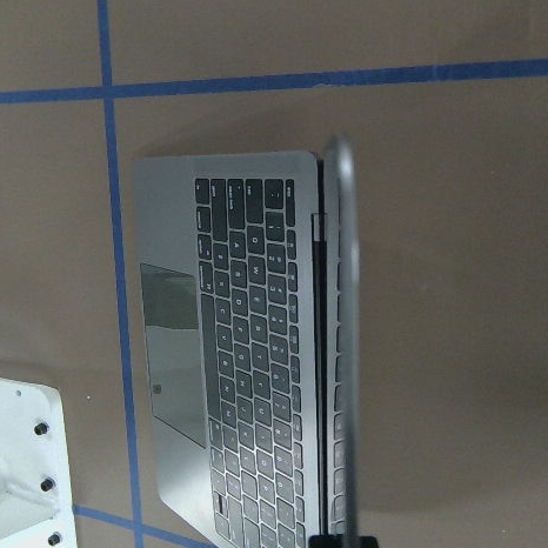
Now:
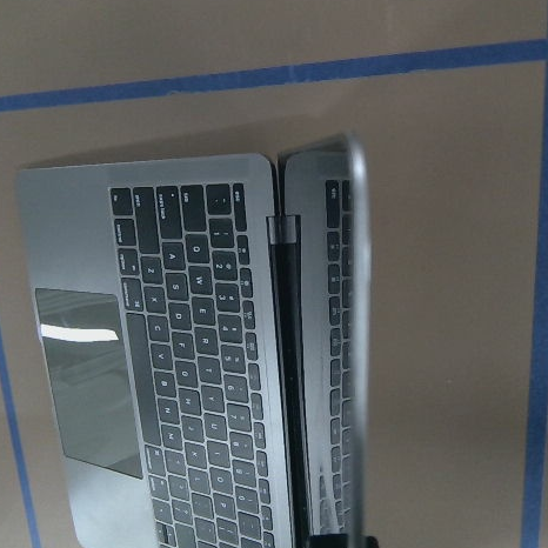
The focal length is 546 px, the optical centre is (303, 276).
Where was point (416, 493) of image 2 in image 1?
[519, 457]
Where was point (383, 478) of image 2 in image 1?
[489, 442]
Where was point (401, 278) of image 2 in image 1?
[523, 258]
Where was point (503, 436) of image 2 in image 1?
out of view
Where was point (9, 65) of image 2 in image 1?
[164, 55]
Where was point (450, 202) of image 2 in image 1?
out of view
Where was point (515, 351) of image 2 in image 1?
out of view
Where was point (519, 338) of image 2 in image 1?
out of view
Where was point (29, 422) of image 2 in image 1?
[144, 381]
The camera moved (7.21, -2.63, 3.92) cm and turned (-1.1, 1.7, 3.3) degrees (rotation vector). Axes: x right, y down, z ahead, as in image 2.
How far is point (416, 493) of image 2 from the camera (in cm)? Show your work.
Match in image 1: (519, 457)
Lens distortion: small
Without the rotation = (519, 457) rotated by (1.1, -1.7, -3.3) degrees = (509, 431)
Parallax in x = 509 - 416 = 93 px
Pixels from centre = 509 - 303 = 206 px
Depth = (focal length * move right - pixels from centre * move ahead) / parallax = (546 * 7.21 - 206 * 3.92) / 93 = (3936.66 - 807.52) / 93 = 3129.14 / 93 = 33.6 cm
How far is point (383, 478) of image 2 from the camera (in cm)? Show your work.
Match in image 1: (489, 442)
Lens distortion: small
Without the rotation = (489, 442) rotated by (1.1, -1.7, -3.3) degrees = (479, 419)
Parallax in x = 479 - 383 = 96 px
Pixels from centre = 479 - 303 = 176 px
Depth = (focal length * move right - pixels from centre * move ahead) / parallax = (546 * 7.21 - 176 * 3.92) / 96 = (3936.66 - 689.92) / 96 = 3246.74 / 96 = 33.8 cm
